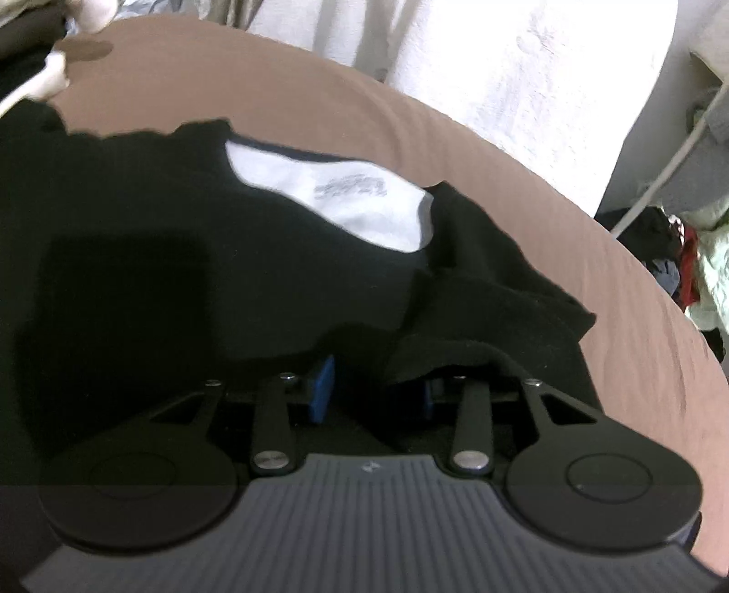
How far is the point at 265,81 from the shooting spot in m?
0.34

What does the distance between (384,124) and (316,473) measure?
0.36 meters

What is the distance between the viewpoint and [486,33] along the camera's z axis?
1.307 feet

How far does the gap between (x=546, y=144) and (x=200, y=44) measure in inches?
23.22

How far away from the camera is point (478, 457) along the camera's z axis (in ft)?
0.21

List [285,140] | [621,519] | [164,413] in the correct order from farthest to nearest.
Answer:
[285,140] → [164,413] → [621,519]

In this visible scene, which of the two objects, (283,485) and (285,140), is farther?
(285,140)

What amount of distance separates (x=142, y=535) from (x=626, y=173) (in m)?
0.88

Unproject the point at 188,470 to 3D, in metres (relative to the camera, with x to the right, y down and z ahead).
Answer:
(-0.036, 0.034, 0.057)

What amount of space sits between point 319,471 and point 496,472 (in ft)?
0.12

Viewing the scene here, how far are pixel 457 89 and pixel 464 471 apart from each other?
0.58m

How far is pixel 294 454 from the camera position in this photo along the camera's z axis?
67mm

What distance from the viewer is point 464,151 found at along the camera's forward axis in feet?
1.18

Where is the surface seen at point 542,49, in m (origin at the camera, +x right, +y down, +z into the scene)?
(0.289, -0.421, 0.388)

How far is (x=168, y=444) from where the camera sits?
64 millimetres

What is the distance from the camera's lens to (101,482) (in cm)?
4.7

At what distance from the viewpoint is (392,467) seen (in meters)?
0.06

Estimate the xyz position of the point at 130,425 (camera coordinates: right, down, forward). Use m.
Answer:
(-0.060, 0.031, 0.067)

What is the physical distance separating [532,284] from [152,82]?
45.9 centimetres

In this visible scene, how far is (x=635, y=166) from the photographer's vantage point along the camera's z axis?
540mm

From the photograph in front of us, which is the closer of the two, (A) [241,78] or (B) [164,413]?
(B) [164,413]

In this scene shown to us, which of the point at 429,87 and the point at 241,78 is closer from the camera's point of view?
the point at 241,78

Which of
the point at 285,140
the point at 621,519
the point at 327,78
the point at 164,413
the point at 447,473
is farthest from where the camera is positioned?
the point at 327,78
